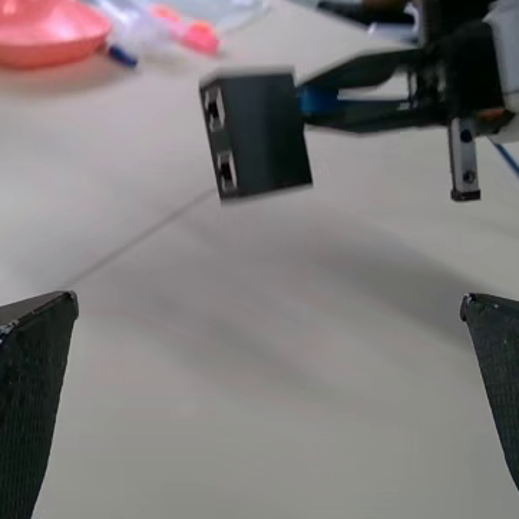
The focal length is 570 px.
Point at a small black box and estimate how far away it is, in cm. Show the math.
Position in the image: (253, 118)
Opposite edges: (245, 75), (266, 192)
Apparent span = √((266 - 245)² + (192 - 75)²) = 119 px
Real span ≈ 5.4 cm
Depth = focal length × real span / apparent span = 570 × 5.4 / 119 = 25.9 cm
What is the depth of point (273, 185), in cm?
27.1
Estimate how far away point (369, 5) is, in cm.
103.4
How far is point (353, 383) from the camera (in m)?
0.286
